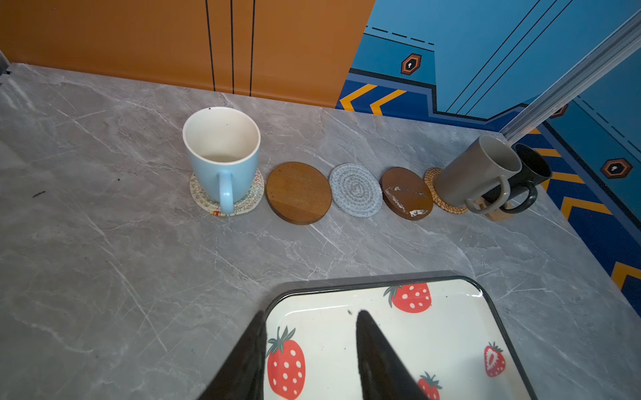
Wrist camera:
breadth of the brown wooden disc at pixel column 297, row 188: 10.8cm.
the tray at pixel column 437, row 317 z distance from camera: 32.7cm.
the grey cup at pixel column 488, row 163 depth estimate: 36.4cm.
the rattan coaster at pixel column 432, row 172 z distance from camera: 48.9cm.
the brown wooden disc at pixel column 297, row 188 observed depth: 36.7cm.
